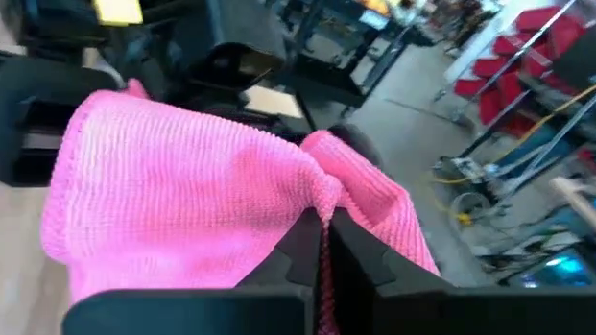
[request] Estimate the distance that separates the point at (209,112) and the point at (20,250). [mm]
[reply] As the crow flies, the point at (209,112) to the point at (20,250) is 219 mm.
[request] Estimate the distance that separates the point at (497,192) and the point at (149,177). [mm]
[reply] As the crow flies, the point at (497,192) to the point at (149,177) is 3155 mm.
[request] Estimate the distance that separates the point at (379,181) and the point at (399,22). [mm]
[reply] As the crow flies, the point at (379,181) to the point at (399,22) is 2182 mm.
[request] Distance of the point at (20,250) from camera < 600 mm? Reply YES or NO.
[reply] YES
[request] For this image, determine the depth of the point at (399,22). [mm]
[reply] The distance from the camera to the point at (399,22) is 1978 mm.
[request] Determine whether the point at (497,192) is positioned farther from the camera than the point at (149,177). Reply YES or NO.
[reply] YES
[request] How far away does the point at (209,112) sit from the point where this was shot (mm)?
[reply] The point at (209,112) has a depth from the camera of 202 mm.
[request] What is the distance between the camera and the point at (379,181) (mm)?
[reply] The z-distance from the camera to the point at (379,181) is 100 mm.
